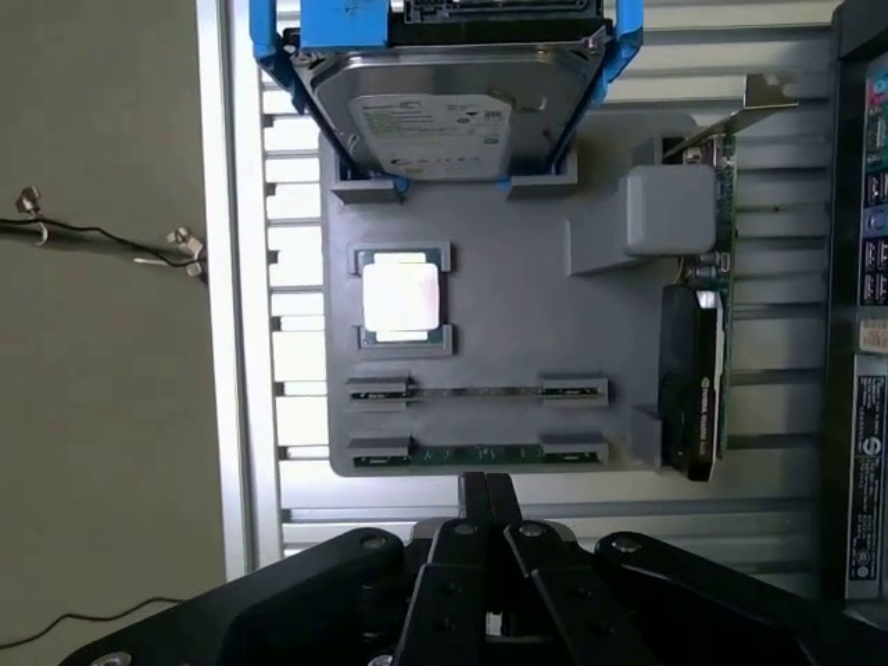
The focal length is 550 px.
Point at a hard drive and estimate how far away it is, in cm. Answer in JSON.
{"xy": [453, 104], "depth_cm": 20.1}
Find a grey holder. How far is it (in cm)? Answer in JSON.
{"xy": [514, 319], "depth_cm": 31.8}
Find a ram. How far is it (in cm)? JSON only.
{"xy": [480, 454], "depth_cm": 31.4}
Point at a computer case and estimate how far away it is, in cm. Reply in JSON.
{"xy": [866, 278], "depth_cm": 29.7}
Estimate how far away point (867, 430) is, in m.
0.31
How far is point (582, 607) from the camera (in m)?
0.08
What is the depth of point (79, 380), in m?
1.13
